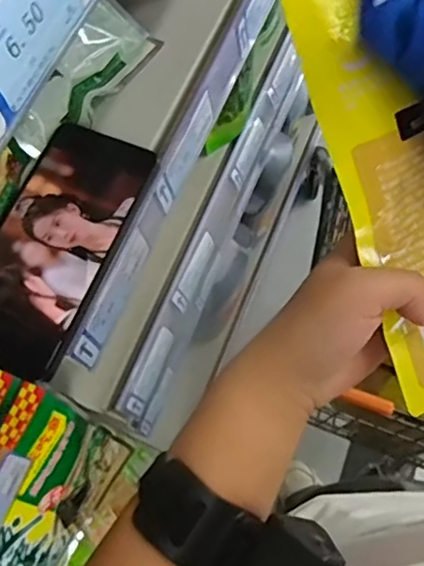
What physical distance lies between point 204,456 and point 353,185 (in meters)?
0.15

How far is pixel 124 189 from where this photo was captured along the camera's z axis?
37.9cm

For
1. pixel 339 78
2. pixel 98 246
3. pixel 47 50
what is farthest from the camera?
pixel 98 246

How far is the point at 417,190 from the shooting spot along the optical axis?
0.30m

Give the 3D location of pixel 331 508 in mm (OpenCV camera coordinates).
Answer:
(89, 168, 458)

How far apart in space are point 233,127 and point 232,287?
46.4 cm

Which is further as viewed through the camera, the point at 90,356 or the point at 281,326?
the point at 90,356

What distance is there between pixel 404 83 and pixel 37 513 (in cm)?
51.5

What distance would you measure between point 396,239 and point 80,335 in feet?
0.63

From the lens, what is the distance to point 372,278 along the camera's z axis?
274mm

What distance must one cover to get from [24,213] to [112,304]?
0.269ft

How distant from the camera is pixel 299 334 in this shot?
28.6cm

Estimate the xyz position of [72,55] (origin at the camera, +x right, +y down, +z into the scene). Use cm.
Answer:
(-9.7, -15.8, 38.7)

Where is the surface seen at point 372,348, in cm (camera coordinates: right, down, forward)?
(8.2, 3.3, 30.6)

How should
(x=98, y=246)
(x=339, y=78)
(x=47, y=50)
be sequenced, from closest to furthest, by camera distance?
(x=47, y=50) < (x=339, y=78) < (x=98, y=246)

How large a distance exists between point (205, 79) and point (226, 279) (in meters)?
0.66

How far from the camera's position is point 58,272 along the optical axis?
1.162ft

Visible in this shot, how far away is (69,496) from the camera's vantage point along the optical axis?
2.060 feet

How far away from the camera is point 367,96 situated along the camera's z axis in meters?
0.27

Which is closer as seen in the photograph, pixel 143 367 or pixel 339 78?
pixel 339 78

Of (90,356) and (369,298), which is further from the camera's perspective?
(90,356)

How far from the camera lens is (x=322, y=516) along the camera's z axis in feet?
1.45

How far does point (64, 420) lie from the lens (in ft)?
1.86
